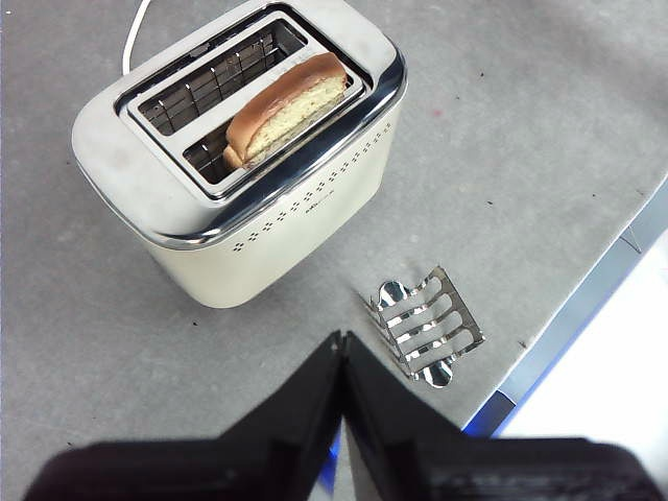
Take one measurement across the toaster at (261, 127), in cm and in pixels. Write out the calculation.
True span ≈ 24.8 cm
Opposite edges: (134, 230), (380, 31)
Span in pixels = sqrt((380 - 134)^2 + (230 - 31)^2) = 316 px
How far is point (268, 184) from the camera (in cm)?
32.9
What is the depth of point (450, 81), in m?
0.60
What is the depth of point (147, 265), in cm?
48.9
